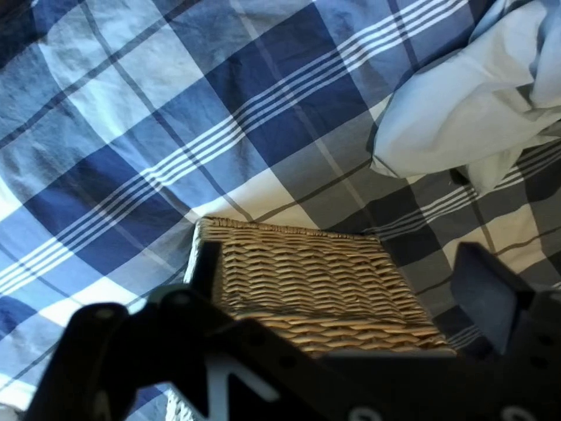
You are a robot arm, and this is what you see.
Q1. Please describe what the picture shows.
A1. The picture shows a woven wicker object resting on blue, white and dark checked fabric, with a crumpled pale cloth at the upper right and black gripper parts along the bottom.

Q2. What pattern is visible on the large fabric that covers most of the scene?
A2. The large fabric has a plaid pattern with crossing bands and stripes.

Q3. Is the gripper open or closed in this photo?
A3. The gripper is open, with its two fingers spread well apart.

Q4. Which is more close to camera, the surface at column 492, row 213 or the cloth near column 484, row 105?
A4. The cloth near column 484, row 105

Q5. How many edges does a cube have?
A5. A cube has twelve edges.

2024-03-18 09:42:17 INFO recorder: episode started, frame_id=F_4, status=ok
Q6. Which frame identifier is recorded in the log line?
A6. The frame identifier is F_4.

Q7. From this vantage point, how far off is the surface at column 483, row 206? (Unit: cm)
A7. Approx. 72.5 centimetres

Q8. Is the surface at column 134, row 119 less than 43 centimetres out from the lens? Reply YES or NO.
A8. NO

